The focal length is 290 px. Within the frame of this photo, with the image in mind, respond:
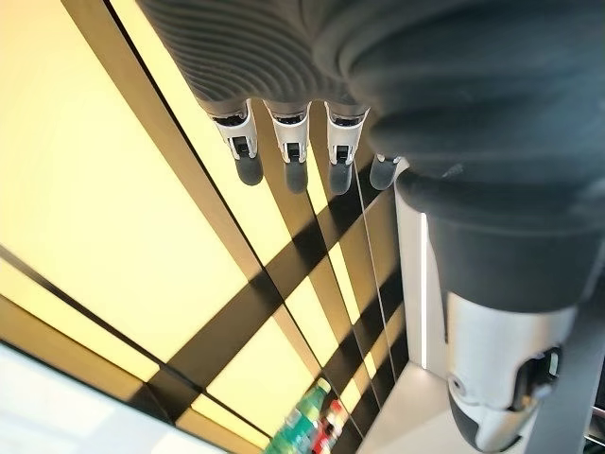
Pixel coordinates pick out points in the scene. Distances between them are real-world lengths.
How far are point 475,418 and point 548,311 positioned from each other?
0.239 feet

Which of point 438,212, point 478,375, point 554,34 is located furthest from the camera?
point 478,375

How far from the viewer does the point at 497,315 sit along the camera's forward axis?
7.8 cm

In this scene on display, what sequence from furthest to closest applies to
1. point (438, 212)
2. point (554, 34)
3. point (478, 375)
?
point (478, 375)
point (438, 212)
point (554, 34)

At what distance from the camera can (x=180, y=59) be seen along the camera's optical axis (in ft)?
0.260

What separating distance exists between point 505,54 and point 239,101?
7.6cm

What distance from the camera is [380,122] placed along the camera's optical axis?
65 millimetres

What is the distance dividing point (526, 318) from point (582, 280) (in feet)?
0.051

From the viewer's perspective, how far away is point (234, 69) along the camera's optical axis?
7.8cm

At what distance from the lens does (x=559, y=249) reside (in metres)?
0.062

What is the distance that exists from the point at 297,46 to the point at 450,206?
5.0 cm

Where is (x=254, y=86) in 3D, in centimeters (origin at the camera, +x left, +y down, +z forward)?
(1.5, -4.5, 8.5)

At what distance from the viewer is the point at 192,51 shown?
7.5 cm

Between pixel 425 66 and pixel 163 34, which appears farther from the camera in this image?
pixel 163 34

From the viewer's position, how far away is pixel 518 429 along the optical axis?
0.410ft

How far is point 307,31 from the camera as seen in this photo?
6.1cm

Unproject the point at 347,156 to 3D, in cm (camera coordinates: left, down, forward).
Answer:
(-2.2, -5.0, 17.0)

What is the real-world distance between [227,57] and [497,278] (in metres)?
0.086

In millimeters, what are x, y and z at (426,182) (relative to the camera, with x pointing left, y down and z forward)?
(-27, -14, 68)

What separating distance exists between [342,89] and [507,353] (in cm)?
9.0

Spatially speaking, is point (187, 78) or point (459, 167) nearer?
point (459, 167)

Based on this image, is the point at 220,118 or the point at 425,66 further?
the point at 220,118

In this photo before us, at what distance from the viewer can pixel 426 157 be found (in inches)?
2.44
